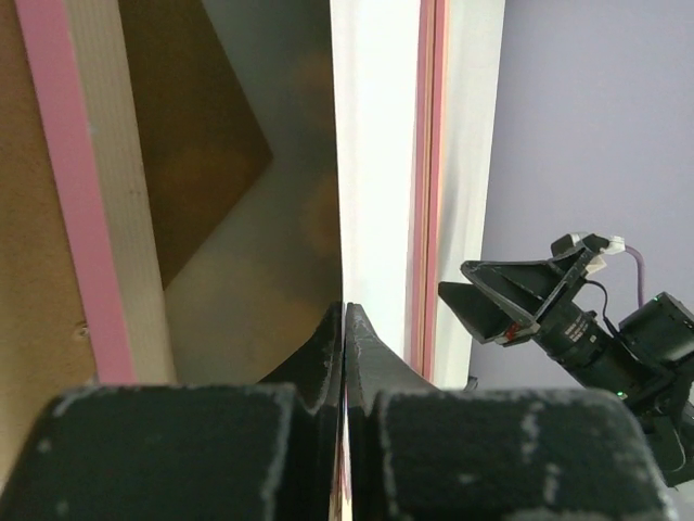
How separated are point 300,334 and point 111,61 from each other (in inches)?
6.02

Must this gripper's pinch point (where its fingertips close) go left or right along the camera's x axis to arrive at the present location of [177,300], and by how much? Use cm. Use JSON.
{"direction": "left", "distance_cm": 6.5}

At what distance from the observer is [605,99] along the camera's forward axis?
0.694 meters

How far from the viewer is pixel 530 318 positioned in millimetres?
384

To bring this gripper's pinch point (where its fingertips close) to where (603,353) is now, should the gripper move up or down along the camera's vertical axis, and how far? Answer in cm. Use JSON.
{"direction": "down", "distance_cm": 7.8}

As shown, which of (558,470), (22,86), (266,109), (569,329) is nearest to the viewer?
(558,470)

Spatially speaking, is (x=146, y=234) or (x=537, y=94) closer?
(x=146, y=234)

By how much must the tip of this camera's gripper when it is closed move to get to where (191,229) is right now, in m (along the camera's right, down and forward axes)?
(-0.060, -0.028, 0.018)

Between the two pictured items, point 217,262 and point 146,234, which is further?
point 217,262

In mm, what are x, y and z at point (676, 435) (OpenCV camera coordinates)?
(299, 164, 384)

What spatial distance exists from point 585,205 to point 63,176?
0.779 m

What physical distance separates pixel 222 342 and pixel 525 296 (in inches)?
11.89

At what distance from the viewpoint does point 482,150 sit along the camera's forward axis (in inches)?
24.46

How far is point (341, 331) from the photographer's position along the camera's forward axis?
120 mm

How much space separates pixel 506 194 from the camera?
77.8cm

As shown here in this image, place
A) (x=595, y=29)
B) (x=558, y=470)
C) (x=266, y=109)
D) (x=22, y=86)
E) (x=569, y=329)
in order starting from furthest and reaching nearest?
1. (x=595, y=29)
2. (x=569, y=329)
3. (x=266, y=109)
4. (x=22, y=86)
5. (x=558, y=470)

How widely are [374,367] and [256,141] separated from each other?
0.138m

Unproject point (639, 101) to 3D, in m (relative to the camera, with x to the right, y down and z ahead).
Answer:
(0.463, -0.245, 0.675)

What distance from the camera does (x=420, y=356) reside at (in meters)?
0.455

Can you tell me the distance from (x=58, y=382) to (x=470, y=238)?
0.555 meters

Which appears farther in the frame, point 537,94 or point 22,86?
point 537,94

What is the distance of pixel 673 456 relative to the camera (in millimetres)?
382

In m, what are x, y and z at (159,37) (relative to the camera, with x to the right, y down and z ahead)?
(-0.065, -0.075, 0.147)

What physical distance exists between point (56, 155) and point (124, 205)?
2.1 centimetres

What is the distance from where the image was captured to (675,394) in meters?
0.389

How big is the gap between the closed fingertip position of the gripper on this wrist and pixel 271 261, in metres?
0.072

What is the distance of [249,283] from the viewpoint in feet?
0.652
